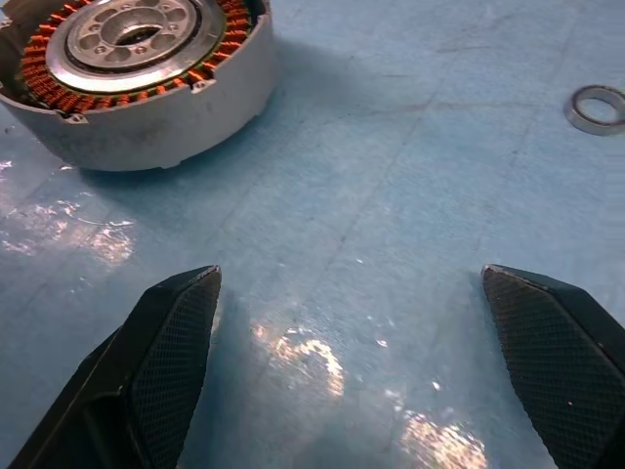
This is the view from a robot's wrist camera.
**Distance between point x=437, y=436 and the housing located at x=146, y=78 please
A rough figure will do.**
0.13 m

**Distance between point x=243, y=345 and point x=322, y=267 please
A rough figure will do.**
0.03 m

**Distance between point x=217, y=131 and point x=429, y=324 please
A rough figure will do.**
0.09 m

**Distance between point x=622, y=214 and point x=597, y=357 please
A rough figure will do.**
0.08 m

**Looking at this photo, what's the depth of the housing located at x=146, y=78? A rough figure will do.**
0.12 m

**Distance from camera to point x=429, y=324: does it exceed 0.052 m? (Y/N)**
Y

